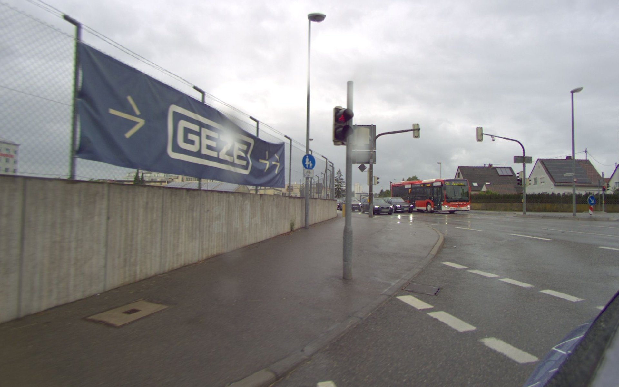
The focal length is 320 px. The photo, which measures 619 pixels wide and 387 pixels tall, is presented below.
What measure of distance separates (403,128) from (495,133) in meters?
7.51

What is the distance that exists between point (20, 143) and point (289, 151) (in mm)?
8342

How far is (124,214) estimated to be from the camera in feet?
15.1

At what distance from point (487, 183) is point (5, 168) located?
72504mm

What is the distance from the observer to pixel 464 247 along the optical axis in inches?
338

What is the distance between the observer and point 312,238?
9.28 metres

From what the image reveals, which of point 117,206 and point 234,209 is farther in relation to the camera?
point 234,209

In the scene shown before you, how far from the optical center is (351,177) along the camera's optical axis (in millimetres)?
5465

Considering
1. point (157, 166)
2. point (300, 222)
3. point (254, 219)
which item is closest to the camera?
point (157, 166)

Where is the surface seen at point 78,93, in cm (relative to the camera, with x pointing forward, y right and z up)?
(406, -288, 118)

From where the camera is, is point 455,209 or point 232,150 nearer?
point 232,150

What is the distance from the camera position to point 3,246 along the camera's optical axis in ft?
10.7

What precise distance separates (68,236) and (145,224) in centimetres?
115

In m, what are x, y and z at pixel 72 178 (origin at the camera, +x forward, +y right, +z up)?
(3.89, -2.83, 0.13)

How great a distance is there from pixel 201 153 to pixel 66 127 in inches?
103

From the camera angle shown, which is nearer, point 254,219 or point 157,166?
point 157,166

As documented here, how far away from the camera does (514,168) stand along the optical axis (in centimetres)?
7869

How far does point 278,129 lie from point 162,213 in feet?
19.1

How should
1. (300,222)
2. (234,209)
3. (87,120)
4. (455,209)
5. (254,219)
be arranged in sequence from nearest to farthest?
(87,120) < (234,209) < (254,219) < (300,222) < (455,209)

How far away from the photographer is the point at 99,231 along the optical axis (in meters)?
4.24

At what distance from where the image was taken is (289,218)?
1071 centimetres

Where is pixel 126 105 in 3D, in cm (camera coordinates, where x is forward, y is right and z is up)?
(479, -267, 121)

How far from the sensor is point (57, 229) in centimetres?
374
